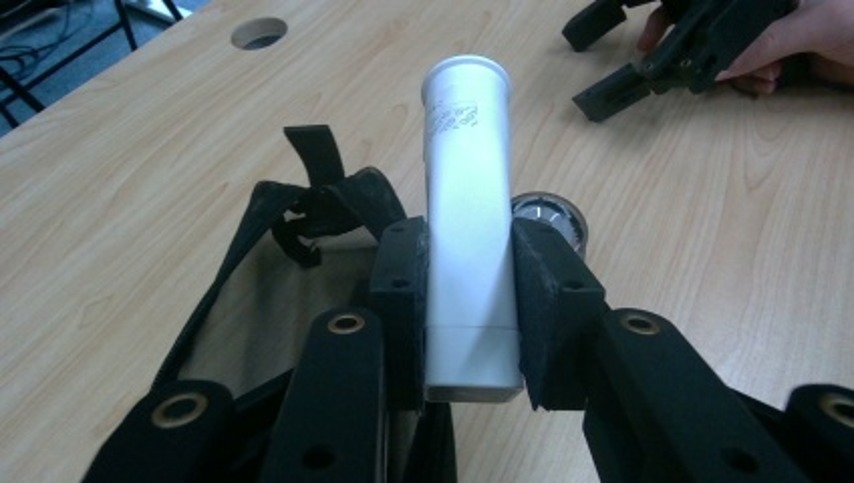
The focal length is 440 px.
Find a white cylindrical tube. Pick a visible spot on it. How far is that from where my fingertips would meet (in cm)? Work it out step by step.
Where the fingertips would meet: pixel (464, 271), depth ≈ 11.4 cm
White cylindrical tube: pixel (472, 375), depth ≈ 8.9 cm
Ahead = object depth - fingertip depth = 8.9 - 11.4 = -2.5 cm
Right of the fingertips ≈ 0.0 cm
Down from the fingertips ≈ 2.0 cm
Distance = sqrt(ahead^2 + right^2 + down^2) = sqrt((-2.5)^2 + 0.0^2 + 2.0^2) = 3.2 cm
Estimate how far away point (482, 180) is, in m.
0.11
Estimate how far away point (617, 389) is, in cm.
6.5
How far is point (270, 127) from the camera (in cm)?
30.9
